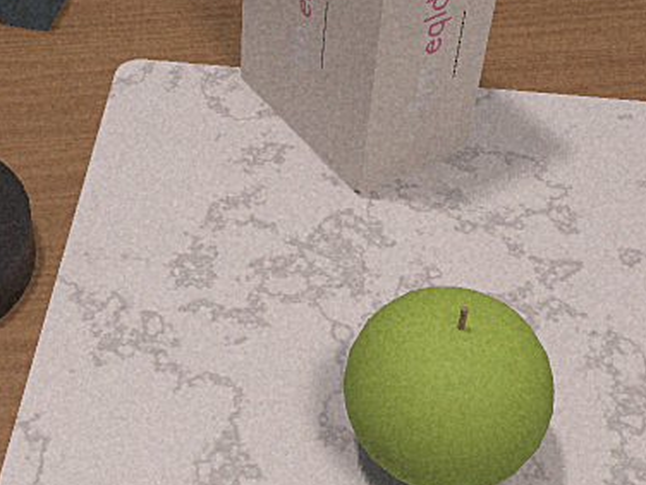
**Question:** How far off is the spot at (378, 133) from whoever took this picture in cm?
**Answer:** 56.7

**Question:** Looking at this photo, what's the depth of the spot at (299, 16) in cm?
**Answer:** 57.0

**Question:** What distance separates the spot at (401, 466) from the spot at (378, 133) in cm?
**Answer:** 16.9

